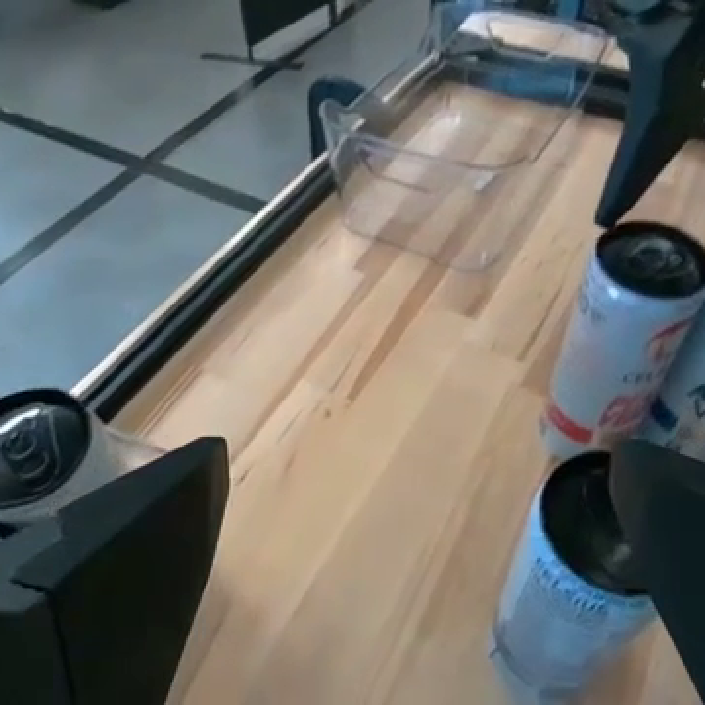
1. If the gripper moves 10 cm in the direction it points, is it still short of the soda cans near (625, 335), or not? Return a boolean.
True
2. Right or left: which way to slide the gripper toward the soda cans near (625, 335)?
Right.
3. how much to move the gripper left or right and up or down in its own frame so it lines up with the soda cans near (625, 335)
Right 11.2 cm and down 3.9 cm.
